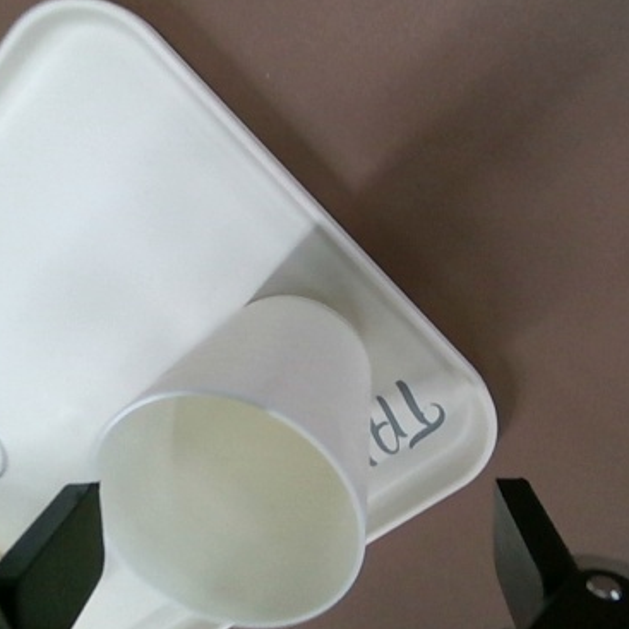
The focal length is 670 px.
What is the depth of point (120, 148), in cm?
23.2
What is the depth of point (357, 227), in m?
0.230
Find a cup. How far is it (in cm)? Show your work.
Location: (242, 496)
Edge pixels: (227, 625), (237, 315)
Apparent span = sqrt((237 - 227)**2 + (625 - 315)**2) = 310 px
Physical span ~ 8.9 cm
Depth = focal length * physical span / apparent span = 670 * 8.9 / 310 = 19.2 cm
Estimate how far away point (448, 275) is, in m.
0.230
